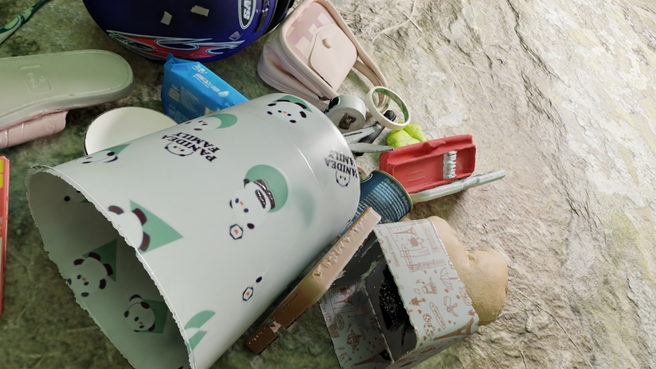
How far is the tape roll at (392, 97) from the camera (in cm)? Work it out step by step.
Endpoints: (372, 88), (403, 128)
Actual size ≈ 8.7 cm
Size in pixels = √((403 − 372)² + (128 − 88)²) = 51 px
Focal length ≈ 470 px
Depth = focal length × actual size ÷ size in pixels = 470 × 8.7 ÷ 51 = 80.2 cm
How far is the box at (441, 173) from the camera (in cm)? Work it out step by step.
Endpoints: (378, 159), (505, 174)
Actual size ≈ 20.0 cm
Size in pixels = √((505 − 378)² + (174 − 159)²) = 128 px
Depth = focal length × actual size ÷ size in pixels = 470 × 20.0 ÷ 128 = 73.4 cm
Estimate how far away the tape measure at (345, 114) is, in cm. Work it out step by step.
Endpoints: (324, 113), (366, 113)
Actual size ≈ 6.7 cm
Size in pixels = 366 − 324 = 42 px
Depth = focal length × actual size ÷ size in pixels = 470 × 6.7 ÷ 42 = 75.0 cm
